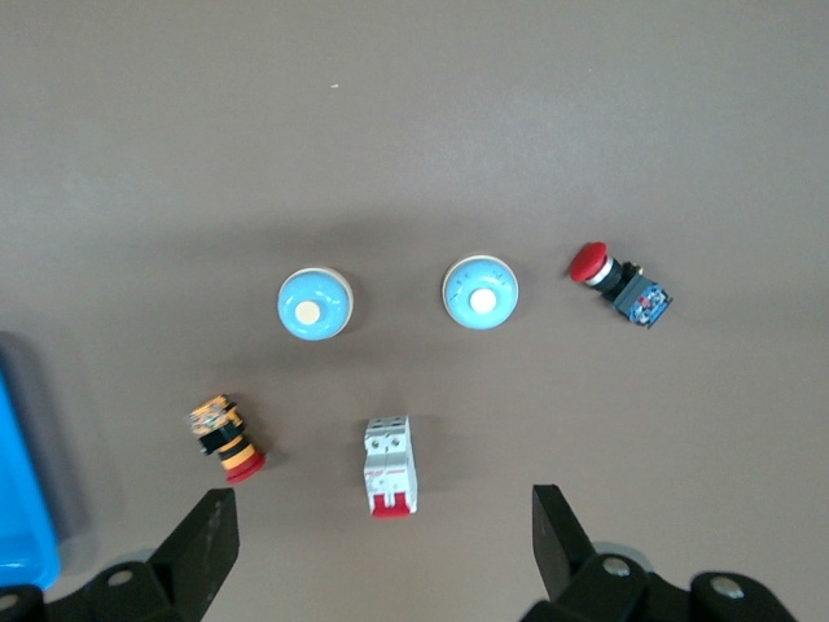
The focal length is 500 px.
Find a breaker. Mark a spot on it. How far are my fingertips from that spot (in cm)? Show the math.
Where the fingertips would meet: at (384, 495), depth ≈ 16.4 cm
Breaker: at (390, 473), depth ≈ 41.2 cm
Forward = object depth - fingertip depth = 41.2 - 16.4 = 24.8 cm
Right of the fingertips ≈ -1.1 cm
Down from the fingertips ≈ 7.2 cm
Total distance = √(forward² + right² + down²) = √(24.8² + (-1.1)² + 7.2²) = 25.8 cm
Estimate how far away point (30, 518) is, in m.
0.467
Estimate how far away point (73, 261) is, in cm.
44.2
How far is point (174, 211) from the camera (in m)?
0.429
